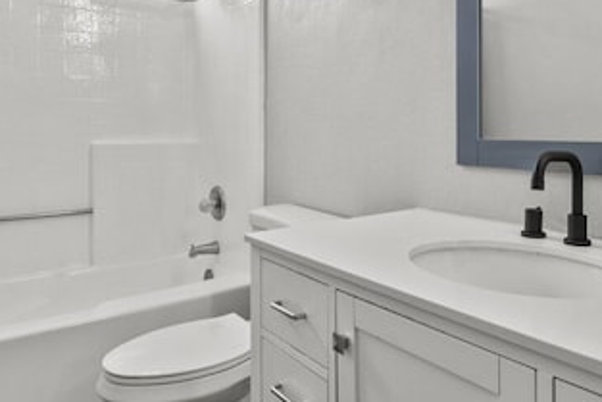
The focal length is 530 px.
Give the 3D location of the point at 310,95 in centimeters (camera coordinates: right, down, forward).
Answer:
(5, -42, 204)

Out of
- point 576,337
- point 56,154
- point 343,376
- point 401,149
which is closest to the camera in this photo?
point 576,337

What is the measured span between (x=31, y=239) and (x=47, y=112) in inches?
23.7

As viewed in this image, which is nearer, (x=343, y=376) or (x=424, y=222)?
(x=343, y=376)

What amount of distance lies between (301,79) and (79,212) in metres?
1.41

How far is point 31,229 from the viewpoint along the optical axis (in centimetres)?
271

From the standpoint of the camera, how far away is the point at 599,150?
108 centimetres

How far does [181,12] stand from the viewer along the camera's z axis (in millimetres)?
2945

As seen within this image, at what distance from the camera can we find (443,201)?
4.91ft

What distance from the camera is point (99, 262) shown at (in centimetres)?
287

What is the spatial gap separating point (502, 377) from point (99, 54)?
8.66ft

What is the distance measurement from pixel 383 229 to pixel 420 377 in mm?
483

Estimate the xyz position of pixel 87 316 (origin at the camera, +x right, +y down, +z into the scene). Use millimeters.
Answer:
(-707, 373, 1986)

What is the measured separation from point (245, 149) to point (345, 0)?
0.93m

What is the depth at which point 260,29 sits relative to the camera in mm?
2288

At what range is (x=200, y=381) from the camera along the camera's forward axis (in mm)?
1602

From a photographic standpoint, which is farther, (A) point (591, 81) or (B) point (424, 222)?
(B) point (424, 222)

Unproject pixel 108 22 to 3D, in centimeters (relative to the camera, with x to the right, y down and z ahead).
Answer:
(-98, -94, 278)

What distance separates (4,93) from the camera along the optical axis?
2.59 m

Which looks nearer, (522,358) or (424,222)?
(522,358)

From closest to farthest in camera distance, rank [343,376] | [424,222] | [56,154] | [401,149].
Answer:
[343,376], [424,222], [401,149], [56,154]

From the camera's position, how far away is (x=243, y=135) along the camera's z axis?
2497mm

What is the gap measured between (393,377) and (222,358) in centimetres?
88
